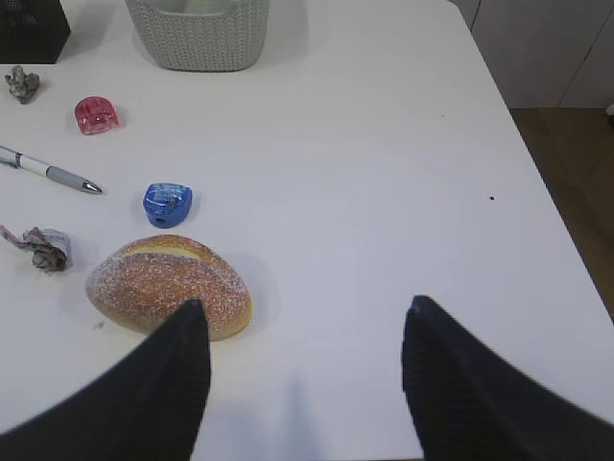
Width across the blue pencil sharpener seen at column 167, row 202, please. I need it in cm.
3.7
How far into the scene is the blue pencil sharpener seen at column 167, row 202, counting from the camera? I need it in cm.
40.0
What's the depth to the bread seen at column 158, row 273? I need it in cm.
30.8
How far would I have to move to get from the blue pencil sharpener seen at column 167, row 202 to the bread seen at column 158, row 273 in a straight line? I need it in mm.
106
